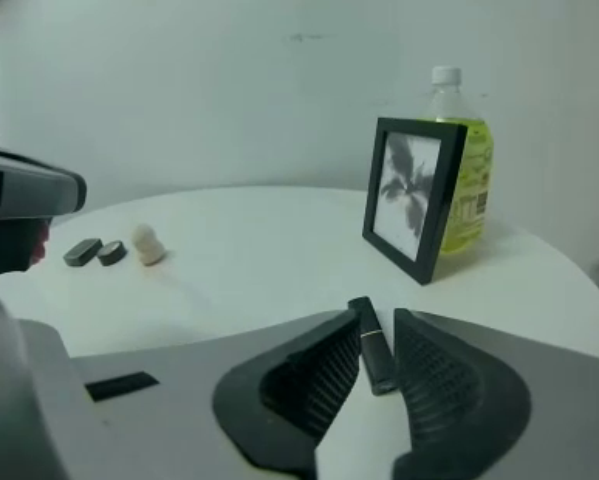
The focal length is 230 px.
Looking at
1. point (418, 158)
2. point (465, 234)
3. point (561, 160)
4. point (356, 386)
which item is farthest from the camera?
point (561, 160)

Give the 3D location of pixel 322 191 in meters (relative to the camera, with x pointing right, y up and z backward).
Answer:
(0.047, 0.102, -0.491)

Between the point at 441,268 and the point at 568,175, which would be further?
the point at 568,175

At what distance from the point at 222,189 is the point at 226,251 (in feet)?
1.033

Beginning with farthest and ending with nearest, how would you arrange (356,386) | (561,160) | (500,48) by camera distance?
(561,160)
(500,48)
(356,386)

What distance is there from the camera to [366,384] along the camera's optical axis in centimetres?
15.2

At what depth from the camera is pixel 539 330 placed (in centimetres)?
12.7

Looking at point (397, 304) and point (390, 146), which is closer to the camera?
point (397, 304)

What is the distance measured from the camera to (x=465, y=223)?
207mm

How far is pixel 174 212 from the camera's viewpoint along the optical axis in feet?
1.703

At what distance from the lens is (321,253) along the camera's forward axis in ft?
0.992

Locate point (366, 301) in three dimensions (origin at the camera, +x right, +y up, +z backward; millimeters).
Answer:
(53, -53, -192)

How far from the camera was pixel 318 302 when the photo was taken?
232mm

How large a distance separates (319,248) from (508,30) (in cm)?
59.2

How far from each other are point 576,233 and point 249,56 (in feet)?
3.398

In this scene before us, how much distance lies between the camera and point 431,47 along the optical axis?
31.8 centimetres

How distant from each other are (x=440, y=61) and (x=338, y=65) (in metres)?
0.218

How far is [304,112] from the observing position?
47.0 centimetres

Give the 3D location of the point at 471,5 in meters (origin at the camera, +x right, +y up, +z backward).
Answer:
(0.313, 0.473, -0.238)

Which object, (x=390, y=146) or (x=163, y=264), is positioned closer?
(x=390, y=146)

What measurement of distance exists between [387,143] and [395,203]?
70mm

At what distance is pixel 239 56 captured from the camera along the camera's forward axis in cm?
44.5

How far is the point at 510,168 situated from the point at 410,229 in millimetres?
438
